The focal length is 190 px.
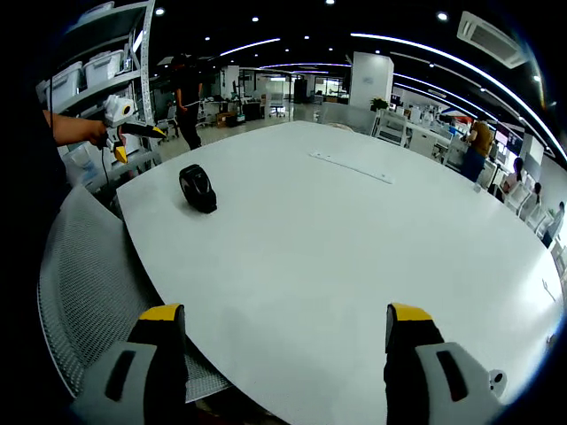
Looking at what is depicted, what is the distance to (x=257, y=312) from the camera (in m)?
0.214

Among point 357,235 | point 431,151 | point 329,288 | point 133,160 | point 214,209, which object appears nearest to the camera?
point 329,288

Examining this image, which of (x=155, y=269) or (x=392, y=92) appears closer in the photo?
(x=155, y=269)

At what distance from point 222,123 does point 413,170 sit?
14.487ft

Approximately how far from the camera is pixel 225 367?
6.02 inches

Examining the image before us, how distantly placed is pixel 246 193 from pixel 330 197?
0.193 meters

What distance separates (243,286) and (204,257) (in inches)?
3.41

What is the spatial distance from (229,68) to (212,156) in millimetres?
5810

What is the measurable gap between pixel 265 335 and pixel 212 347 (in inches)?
2.65

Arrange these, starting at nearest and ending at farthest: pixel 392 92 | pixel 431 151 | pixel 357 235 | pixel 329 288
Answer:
pixel 329 288 < pixel 357 235 < pixel 431 151 < pixel 392 92

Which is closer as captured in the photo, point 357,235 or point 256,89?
point 357,235

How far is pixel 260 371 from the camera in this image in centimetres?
15.4

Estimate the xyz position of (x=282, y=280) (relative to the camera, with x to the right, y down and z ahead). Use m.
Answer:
(-0.006, 0.085, 0.253)

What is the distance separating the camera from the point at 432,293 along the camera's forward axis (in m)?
0.219

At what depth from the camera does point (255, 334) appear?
0.191m

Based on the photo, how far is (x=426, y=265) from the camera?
0.265m

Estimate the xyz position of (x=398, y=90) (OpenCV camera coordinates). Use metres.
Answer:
(3.727, -4.288, 4.317)

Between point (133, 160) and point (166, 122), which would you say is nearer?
point (133, 160)

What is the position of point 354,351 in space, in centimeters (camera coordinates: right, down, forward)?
(8.1, 15.7, 17.2)

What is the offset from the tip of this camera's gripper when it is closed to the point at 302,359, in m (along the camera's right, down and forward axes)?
(0.014, 0.096, 0.042)

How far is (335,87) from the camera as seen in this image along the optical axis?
15.985 ft

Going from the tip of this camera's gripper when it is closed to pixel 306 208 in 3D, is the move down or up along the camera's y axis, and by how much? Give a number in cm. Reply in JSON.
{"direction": "up", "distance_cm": 8.4}

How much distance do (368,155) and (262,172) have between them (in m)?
0.449

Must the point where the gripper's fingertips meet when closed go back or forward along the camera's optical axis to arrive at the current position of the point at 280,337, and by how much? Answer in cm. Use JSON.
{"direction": "forward", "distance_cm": 6.3}

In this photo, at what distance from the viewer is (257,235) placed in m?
0.319

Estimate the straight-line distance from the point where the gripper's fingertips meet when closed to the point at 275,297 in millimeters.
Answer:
116

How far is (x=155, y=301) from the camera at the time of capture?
0.213m
